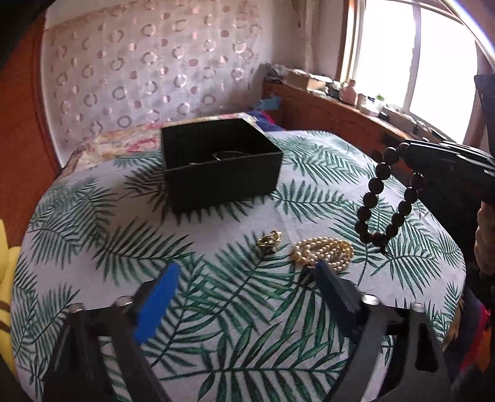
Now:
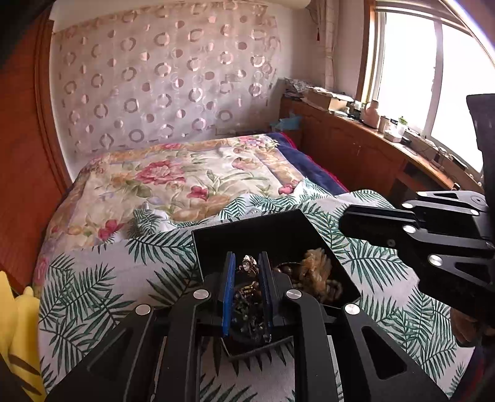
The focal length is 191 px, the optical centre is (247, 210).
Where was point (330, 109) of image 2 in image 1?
[308, 89]
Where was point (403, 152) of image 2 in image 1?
[379, 124]
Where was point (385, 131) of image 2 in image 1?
[362, 106]
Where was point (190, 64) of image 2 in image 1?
[174, 52]
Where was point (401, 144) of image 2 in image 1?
[378, 118]
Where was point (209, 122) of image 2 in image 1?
[193, 106]
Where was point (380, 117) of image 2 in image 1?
[357, 94]
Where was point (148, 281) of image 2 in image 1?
[124, 176]
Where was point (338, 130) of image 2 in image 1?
[317, 108]
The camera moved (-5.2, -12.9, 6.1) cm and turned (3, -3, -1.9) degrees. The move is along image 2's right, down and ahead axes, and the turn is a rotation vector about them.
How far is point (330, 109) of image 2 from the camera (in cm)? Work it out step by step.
Match in image 1: (308, 89)
Lens distortion: too large to triangulate
Estimated depth ≈ 137.8 cm
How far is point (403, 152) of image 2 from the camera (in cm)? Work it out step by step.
Match in image 1: (379, 124)
Lens distortion: too large to triangulate
Estimated depth ≈ 86.2 cm
